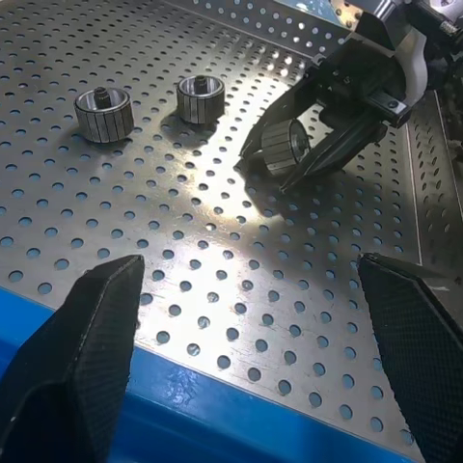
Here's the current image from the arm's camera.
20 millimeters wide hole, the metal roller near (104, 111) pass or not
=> No.
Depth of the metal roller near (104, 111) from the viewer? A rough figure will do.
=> About 24 centimeters.
